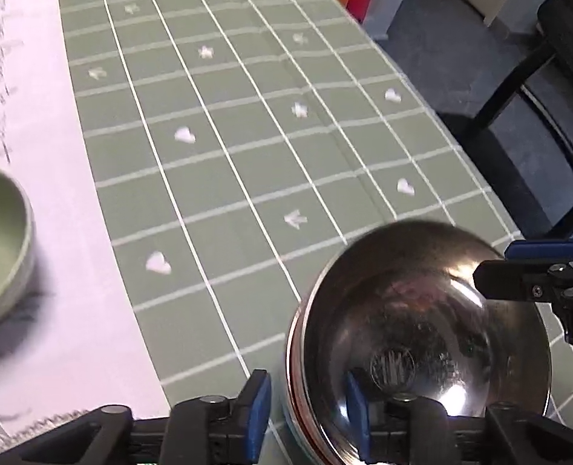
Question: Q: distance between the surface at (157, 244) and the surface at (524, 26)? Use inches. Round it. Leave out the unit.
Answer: 105

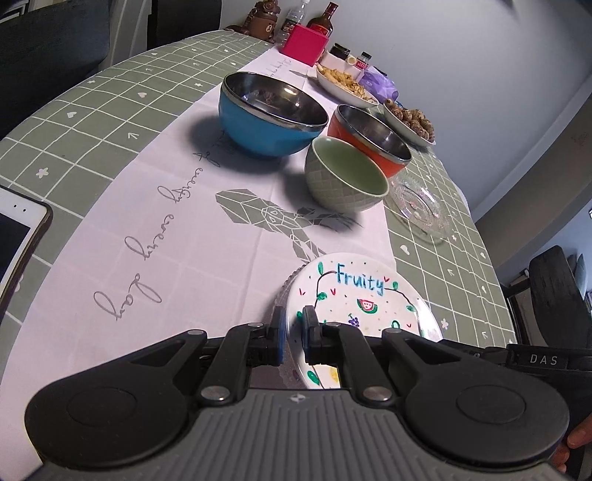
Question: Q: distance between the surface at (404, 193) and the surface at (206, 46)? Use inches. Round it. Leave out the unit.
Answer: 23

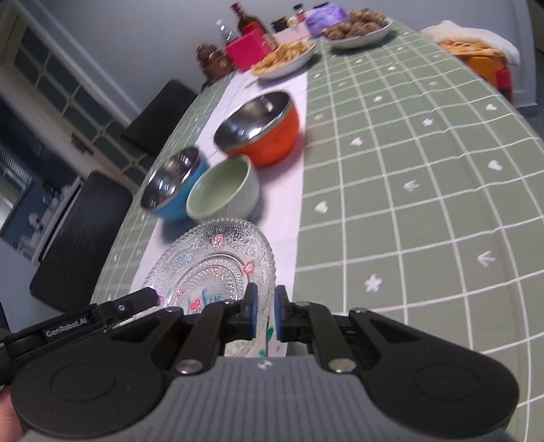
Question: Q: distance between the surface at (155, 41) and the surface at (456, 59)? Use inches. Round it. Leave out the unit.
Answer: 47

